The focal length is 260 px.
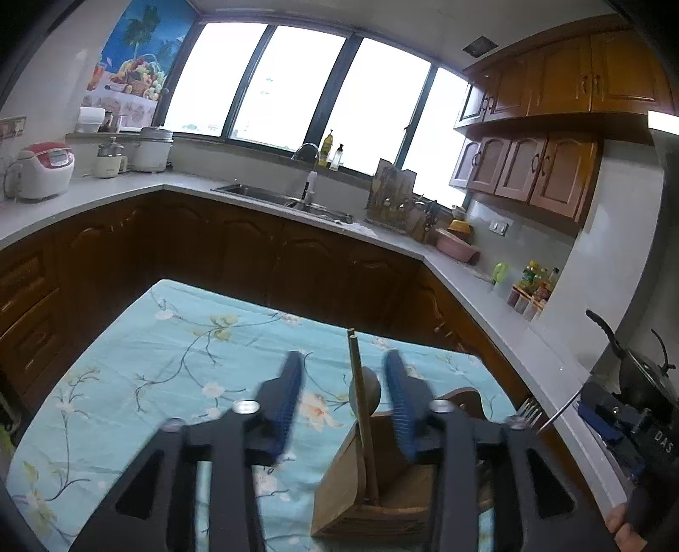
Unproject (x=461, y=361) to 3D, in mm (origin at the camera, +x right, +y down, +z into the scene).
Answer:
(278, 166, 555)

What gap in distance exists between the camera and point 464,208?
181.7 cm

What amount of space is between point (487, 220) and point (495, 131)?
0.658 m

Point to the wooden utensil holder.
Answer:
(395, 493)

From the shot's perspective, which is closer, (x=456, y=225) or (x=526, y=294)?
(x=526, y=294)

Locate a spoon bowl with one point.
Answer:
[371, 388]

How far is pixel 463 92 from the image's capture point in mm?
1480

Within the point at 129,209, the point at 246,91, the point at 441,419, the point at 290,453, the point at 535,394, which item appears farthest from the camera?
the point at 246,91

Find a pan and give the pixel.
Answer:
(645, 382)

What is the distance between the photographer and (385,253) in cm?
127.2

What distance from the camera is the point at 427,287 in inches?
46.17

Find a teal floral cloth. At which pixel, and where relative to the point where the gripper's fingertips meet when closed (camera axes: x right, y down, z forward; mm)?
[170, 365], offset (-230, 66, 155)

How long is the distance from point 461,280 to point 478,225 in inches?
34.75

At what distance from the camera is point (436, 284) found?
109.5 centimetres

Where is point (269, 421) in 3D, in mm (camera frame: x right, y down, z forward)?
(-23, 41, 72)

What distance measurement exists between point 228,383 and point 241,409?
0.273m

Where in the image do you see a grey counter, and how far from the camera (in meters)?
[196, 185], 1.150 meters

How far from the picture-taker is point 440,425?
0.070 metres

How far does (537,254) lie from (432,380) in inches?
45.80

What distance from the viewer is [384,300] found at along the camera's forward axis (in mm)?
1384

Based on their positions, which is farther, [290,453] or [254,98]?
[254,98]

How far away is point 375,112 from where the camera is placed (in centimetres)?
157.7
